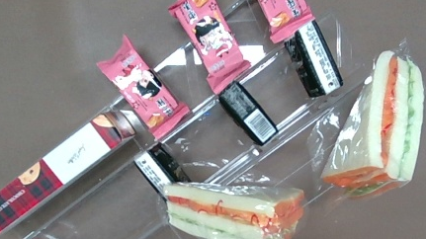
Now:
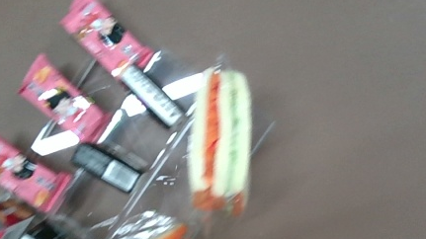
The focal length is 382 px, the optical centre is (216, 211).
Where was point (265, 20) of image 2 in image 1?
[420, 19]
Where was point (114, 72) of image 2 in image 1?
[273, 21]
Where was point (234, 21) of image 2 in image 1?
[391, 10]
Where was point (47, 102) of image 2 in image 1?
[196, 28]
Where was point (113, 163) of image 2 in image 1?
[256, 111]
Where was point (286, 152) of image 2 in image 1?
hidden
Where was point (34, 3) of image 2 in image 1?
out of view
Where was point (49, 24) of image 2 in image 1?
out of view
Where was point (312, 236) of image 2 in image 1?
out of view
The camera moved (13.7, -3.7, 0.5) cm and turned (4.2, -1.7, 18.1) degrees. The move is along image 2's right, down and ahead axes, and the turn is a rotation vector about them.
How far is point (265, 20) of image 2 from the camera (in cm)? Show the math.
Match in image 1: (420, 19)
Lens distortion: small
Without the rotation = (420, 19) rotated by (-4.2, 1.7, -18.1) degrees = (362, -3)
Shift in x = 362 − 265 = 97 px
Pixels from centre = 362 − 216 = 146 px
Depth = (focal length × move right − pixels from centre × move ahead) ÷ shift = (382 × 13.7 − 146 × 0.5) ÷ 97 = (5233.4 − 73) ÷ 97 = 5160.4 ÷ 97 = 53.2 cm
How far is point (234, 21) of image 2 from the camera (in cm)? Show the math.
Match in image 1: (391, 10)
Lens distortion: small
Without the rotation = (391, 10) rotated by (-4.2, 1.7, -18.1) degrees = (332, -2)
Shift in x = 332 − 234 = 98 px
Pixels from centre = 332 − 216 = 116 px
Depth = (focal length × move right − pixels from centre × move ahead) ÷ shift = (382 × 13.7 − 116 × 0.5) ÷ 98 = (5233.4 − 58) ÷ 98 = 5175.4 ÷ 98 = 52.8 cm
